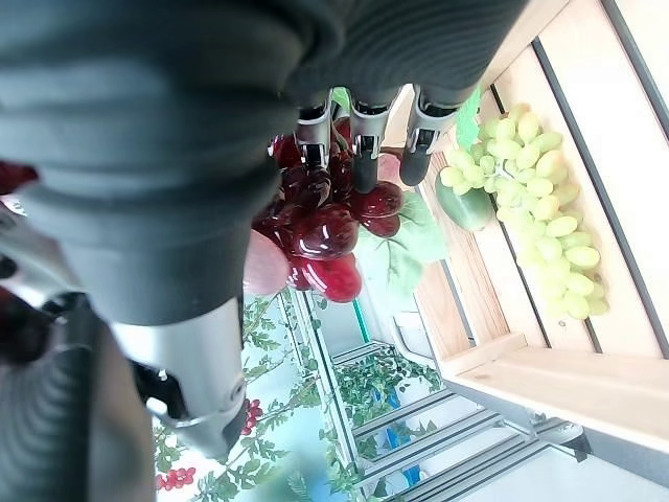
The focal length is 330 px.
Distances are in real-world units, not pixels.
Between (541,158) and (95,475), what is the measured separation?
0.41m

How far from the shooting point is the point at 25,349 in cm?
11.9

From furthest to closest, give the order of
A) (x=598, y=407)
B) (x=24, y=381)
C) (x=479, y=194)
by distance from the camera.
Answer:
1. (x=479, y=194)
2. (x=598, y=407)
3. (x=24, y=381)

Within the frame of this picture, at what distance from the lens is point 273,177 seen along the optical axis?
0.07m

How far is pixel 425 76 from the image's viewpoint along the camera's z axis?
3.43 inches

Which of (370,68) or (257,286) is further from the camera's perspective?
(257,286)

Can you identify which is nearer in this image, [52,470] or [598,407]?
[52,470]

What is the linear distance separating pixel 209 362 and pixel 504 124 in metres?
0.41

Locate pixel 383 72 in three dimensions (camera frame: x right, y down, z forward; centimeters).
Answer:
(1.6, -4.8, 8.2)

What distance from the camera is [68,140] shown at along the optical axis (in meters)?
0.04

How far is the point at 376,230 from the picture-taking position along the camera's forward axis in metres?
0.18

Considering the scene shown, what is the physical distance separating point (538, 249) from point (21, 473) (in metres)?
0.41

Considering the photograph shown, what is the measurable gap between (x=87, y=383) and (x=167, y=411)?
3.5cm

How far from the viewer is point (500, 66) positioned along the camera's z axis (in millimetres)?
370

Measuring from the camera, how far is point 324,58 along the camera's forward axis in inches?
2.72

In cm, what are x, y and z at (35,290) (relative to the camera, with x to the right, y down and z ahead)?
(-12.6, 1.0, 14.6)

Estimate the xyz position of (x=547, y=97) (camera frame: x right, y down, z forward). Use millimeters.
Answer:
(236, -175, 339)

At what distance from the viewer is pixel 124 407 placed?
9.9cm

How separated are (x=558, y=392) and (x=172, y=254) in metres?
0.36

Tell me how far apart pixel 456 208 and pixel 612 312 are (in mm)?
204

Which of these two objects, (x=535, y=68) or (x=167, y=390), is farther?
(x=535, y=68)

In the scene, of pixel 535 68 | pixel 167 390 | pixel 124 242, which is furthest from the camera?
pixel 535 68

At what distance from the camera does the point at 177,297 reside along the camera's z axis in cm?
6.2
